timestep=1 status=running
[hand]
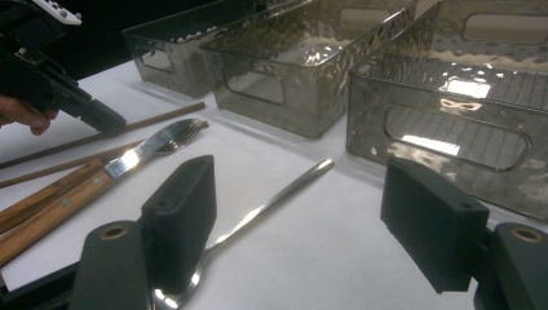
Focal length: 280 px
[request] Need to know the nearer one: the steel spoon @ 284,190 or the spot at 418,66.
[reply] steel spoon @ 284,190
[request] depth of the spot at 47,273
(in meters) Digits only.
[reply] 0.192
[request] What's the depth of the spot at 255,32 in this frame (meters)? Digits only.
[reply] 0.370
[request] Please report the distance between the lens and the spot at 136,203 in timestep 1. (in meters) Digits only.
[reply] 0.237
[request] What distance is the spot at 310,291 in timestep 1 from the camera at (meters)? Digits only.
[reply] 0.165
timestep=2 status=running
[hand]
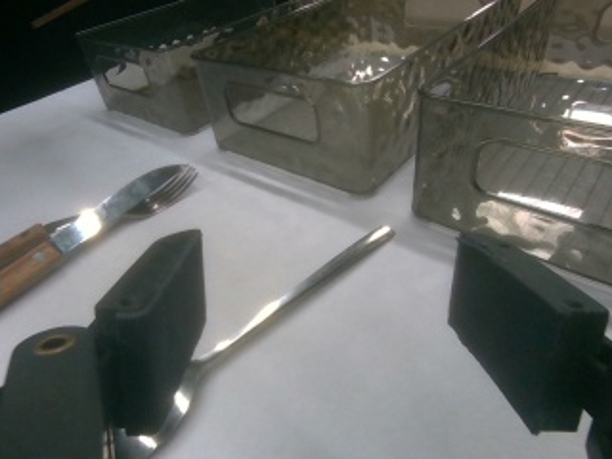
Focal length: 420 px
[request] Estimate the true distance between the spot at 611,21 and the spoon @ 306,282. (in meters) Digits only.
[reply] 0.341
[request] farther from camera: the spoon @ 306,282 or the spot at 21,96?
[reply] spot at 21,96
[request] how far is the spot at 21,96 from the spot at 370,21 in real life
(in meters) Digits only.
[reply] 0.464
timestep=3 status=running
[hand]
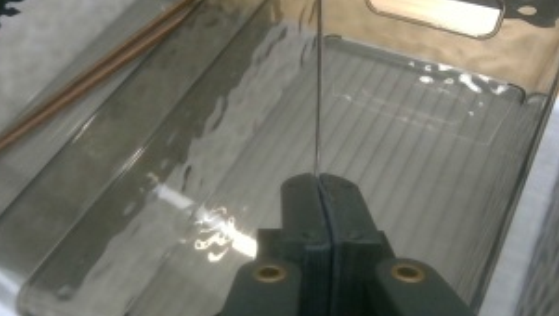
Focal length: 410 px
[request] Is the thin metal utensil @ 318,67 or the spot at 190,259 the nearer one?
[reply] spot at 190,259
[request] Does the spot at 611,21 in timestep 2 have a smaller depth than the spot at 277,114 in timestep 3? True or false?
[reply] false
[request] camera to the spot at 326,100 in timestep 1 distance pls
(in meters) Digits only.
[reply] 0.264
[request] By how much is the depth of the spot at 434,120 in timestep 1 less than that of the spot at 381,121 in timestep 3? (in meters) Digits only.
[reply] 0.036
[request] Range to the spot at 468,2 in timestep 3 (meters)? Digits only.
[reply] 0.242
